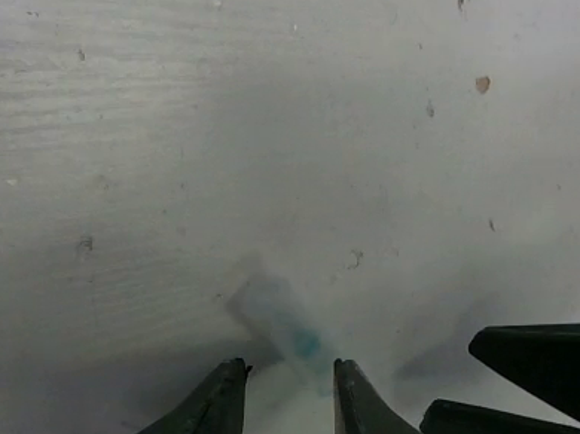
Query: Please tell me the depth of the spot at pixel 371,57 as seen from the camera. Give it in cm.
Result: I'd say 15.8 cm.
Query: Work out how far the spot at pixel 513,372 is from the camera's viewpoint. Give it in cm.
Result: It's 17.4 cm away.
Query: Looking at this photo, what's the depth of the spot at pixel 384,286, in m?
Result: Somewhere near 0.174 m.
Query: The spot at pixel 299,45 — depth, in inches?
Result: It's about 5.8 in away.
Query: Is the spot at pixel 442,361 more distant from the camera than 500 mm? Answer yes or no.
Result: no
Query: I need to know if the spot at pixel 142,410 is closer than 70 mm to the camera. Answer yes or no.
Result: no
